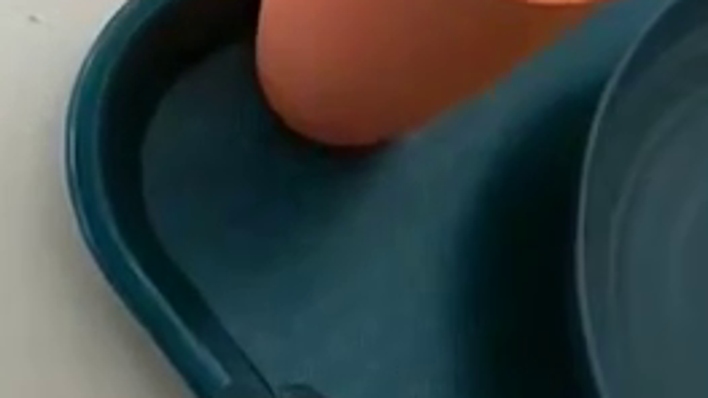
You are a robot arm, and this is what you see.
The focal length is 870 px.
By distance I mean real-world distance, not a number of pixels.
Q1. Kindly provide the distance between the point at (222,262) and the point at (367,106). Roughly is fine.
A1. 0.06 metres

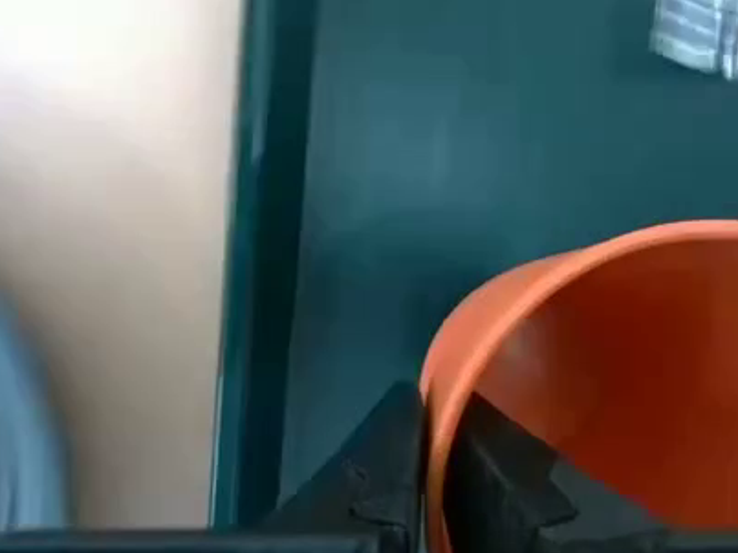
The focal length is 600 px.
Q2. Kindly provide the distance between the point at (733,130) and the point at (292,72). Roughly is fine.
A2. 0.17 metres

